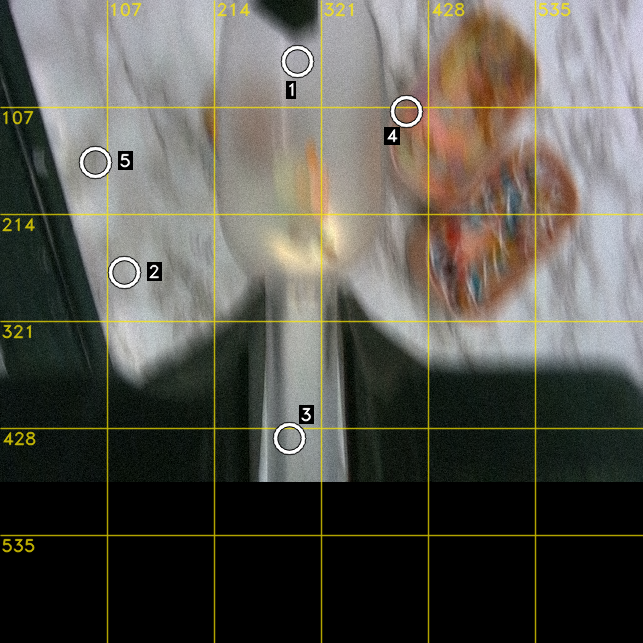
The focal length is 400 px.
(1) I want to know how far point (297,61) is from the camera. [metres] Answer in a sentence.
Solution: The estimated depth of point (297,61) from the camera is 0.153 m.
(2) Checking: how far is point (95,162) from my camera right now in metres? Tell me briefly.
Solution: The depth of point (95,162) is 0.305 m.
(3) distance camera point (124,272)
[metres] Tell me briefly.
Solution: The depth at point (124,272) is 0.313 m.
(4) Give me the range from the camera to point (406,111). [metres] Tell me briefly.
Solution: Point (406,111) is at a depth of 0.359 m.
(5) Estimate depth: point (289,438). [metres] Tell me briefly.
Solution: The photo places point (289,438) at a depth of 0.130 m.
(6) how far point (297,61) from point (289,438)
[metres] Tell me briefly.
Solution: The straight-line distance between point (297,61) and point (289,438) is 0.138 m.
